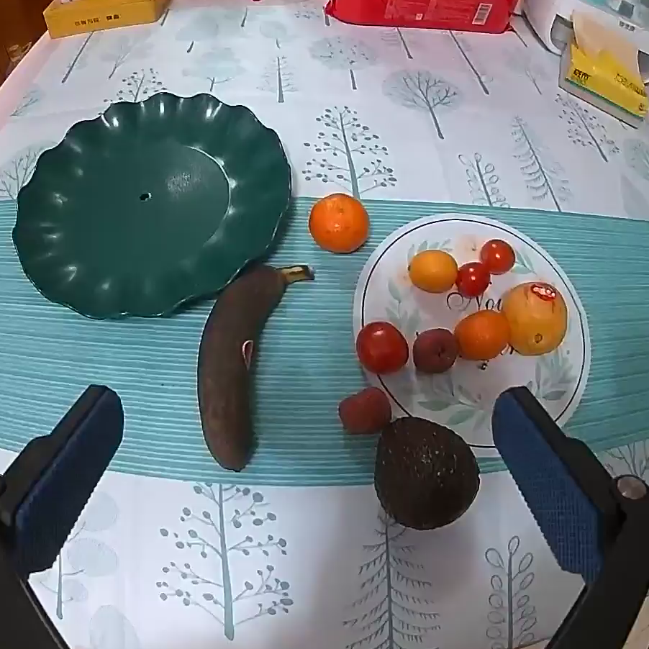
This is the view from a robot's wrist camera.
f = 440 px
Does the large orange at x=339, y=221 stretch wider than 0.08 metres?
no

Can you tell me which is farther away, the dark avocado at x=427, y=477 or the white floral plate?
the white floral plate

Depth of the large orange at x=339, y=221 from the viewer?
approx. 0.319 metres

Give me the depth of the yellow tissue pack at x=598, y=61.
approx. 0.452 metres

